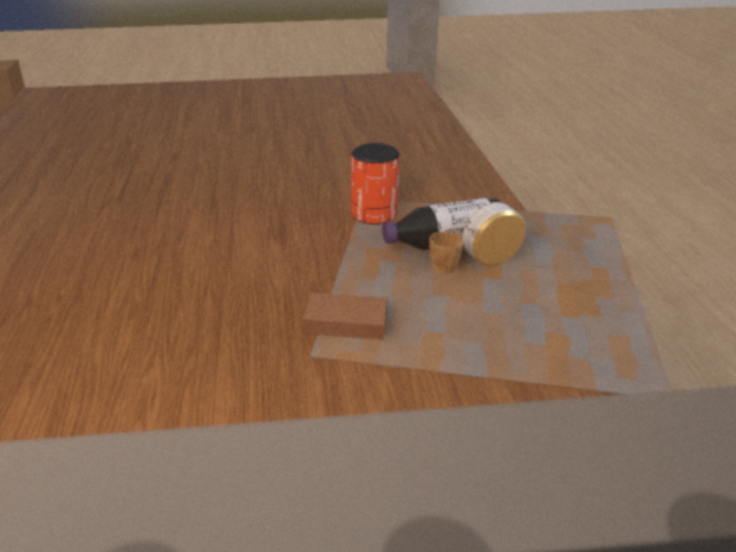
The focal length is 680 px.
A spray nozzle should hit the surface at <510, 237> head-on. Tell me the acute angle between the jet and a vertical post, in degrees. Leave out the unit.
90

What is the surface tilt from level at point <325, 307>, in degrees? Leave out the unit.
0

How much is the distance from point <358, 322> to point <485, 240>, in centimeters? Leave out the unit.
23

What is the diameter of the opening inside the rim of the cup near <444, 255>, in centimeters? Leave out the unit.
4

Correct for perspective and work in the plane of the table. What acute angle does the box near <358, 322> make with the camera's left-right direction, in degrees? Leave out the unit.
5

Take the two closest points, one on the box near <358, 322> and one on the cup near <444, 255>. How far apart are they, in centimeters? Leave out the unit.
12

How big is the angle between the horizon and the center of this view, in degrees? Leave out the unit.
33

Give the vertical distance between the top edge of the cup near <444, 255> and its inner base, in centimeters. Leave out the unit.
4

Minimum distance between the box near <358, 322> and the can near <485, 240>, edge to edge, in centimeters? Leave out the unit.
16

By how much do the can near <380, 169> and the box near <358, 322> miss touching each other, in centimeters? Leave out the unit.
23

